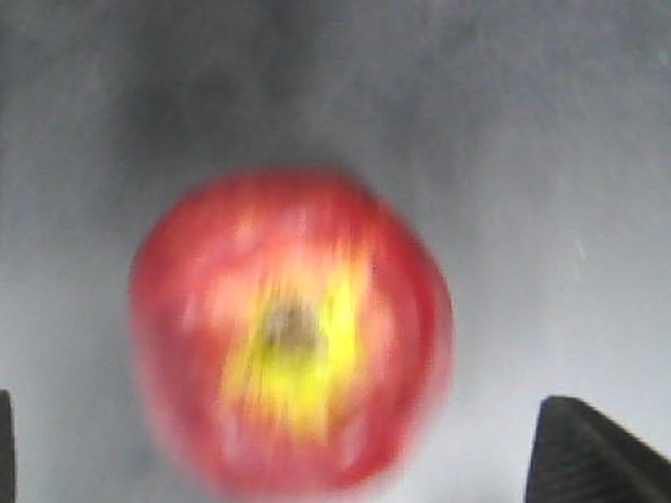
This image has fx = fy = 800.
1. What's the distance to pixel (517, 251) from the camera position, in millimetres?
Its depth is about 240 millimetres.
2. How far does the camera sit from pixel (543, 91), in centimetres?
The camera is 24.4 centimetres from pixel (543, 91).
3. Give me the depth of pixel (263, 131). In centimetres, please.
Looks like 23.8 centimetres.
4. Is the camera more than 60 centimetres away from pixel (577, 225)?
no
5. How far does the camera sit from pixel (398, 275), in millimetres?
156 millimetres from the camera.
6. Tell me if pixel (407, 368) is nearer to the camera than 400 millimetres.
yes
